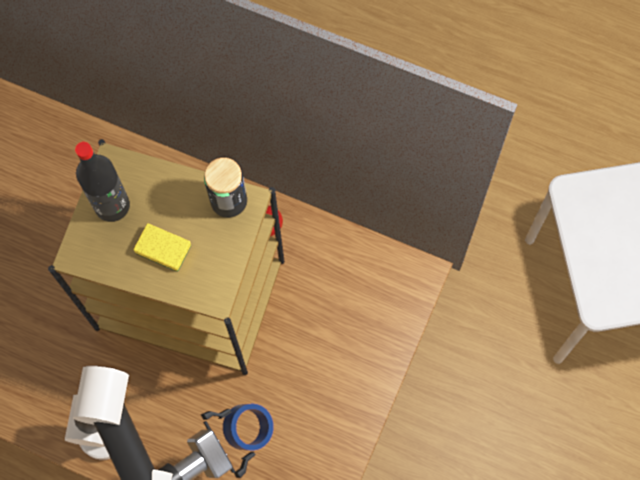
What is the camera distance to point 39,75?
11.788 ft

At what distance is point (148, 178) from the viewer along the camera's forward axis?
98.40 inches

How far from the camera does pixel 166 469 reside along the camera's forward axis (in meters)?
2.39

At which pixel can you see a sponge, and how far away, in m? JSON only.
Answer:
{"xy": [162, 247], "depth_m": 2.422}

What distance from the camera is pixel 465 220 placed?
10.488ft

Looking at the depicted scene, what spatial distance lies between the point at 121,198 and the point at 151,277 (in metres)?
0.17

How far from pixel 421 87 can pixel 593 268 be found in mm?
839

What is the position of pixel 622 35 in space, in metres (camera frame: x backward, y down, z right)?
(-3.854, -0.669, 0.990)

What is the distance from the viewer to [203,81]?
308.5 centimetres

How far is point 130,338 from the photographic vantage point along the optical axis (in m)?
2.90

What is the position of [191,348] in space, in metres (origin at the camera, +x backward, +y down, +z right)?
(-2.872, 0.265, -0.314)

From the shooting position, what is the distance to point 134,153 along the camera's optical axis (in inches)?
99.14

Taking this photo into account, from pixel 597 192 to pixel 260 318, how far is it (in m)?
1.00

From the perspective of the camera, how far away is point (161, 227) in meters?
2.46

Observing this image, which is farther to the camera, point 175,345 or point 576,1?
point 576,1

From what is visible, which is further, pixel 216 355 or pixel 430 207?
pixel 430 207

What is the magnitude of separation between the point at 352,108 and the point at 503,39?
1.19 m

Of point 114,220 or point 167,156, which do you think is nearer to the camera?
point 114,220
